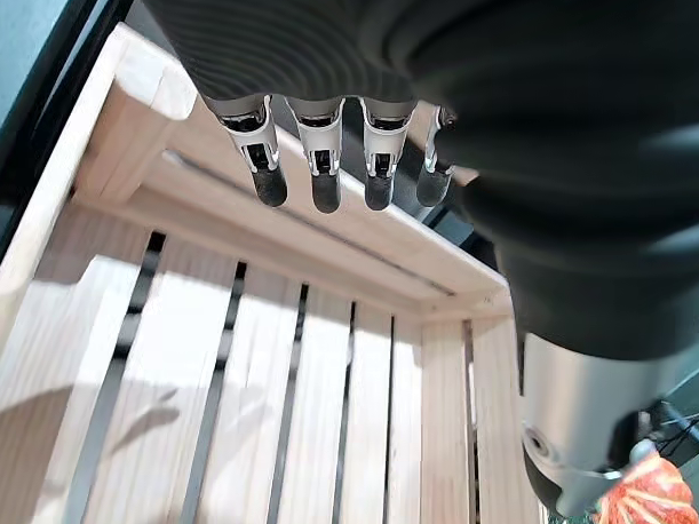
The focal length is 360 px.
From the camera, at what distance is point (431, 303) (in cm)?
49.4

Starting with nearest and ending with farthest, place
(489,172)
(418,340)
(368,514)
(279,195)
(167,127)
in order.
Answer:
(489,172), (279,195), (167,127), (368,514), (418,340)

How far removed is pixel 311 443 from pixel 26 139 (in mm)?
331

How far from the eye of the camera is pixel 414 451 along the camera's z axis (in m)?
0.453

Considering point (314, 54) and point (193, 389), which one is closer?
point (314, 54)

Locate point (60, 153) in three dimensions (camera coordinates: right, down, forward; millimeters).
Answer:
(-121, -45, 154)

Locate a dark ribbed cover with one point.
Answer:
(322, 44)

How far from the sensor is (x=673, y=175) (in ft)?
0.161

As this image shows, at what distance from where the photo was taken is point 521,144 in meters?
0.055

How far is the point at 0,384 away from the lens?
0.217 metres

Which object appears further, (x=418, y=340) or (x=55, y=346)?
(x=418, y=340)

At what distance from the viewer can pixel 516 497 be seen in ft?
1.204

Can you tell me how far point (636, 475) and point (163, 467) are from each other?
638 millimetres

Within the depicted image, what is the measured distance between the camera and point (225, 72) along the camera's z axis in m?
0.076

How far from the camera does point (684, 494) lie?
1.647ft

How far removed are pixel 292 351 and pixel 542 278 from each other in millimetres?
328

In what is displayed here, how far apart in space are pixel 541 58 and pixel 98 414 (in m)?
0.312

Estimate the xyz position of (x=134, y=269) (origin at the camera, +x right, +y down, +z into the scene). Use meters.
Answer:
(-0.169, 0.006, 0.284)
